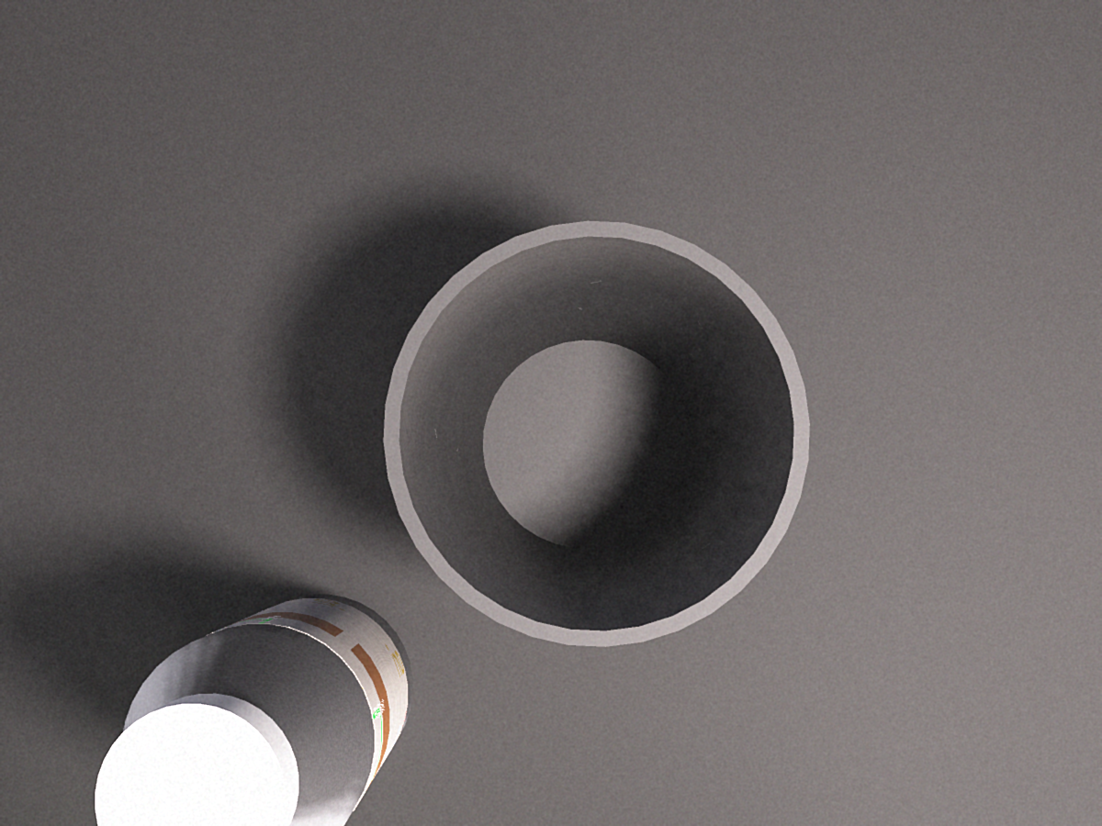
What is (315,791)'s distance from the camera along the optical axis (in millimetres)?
277

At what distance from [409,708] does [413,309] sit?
98 mm

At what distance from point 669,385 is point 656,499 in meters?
0.028

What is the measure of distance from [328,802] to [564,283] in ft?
0.392

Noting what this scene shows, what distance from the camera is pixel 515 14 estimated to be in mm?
402

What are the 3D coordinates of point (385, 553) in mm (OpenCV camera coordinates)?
(-41, 35, 395)

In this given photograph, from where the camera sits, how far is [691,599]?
0.310 m

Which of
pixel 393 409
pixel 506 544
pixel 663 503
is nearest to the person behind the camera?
pixel 393 409

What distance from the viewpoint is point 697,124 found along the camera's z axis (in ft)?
1.313

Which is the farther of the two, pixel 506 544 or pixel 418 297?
pixel 418 297

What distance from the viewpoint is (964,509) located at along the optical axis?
15.58 inches

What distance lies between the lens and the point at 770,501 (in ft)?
1.027

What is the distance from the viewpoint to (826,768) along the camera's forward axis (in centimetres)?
39.3

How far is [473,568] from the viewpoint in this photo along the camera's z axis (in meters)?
0.318

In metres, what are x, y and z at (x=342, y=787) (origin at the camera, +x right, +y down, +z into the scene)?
(-0.037, 0.067, 0.287)

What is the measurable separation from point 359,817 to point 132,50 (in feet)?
0.652

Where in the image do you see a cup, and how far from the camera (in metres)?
[596, 433], 0.393 metres

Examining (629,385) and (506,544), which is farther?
(629,385)
